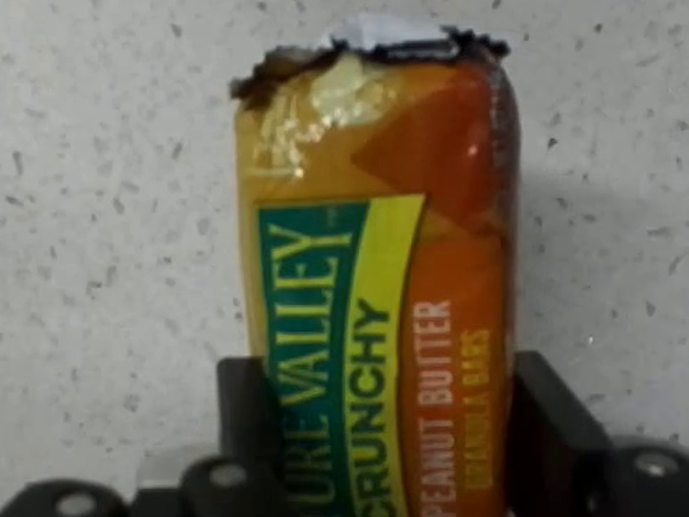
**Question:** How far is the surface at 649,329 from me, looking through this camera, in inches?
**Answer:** 9.4 in

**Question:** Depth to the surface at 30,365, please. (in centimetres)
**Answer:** 23.0 cm

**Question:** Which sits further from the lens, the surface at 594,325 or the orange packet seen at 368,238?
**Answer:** the surface at 594,325

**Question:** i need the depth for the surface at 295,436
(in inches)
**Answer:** 6.1 in

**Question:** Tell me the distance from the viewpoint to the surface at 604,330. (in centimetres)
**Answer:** 23.9 cm

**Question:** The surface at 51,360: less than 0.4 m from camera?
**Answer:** yep

